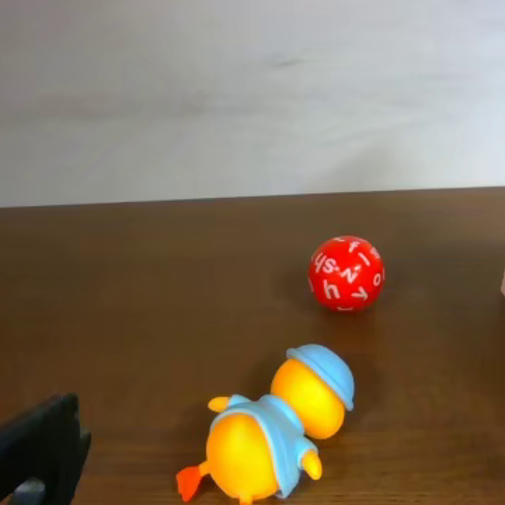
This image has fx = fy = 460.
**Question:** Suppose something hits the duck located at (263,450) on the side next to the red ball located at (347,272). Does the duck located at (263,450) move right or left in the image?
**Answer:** left

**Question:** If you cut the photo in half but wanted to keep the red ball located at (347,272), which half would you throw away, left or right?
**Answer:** left

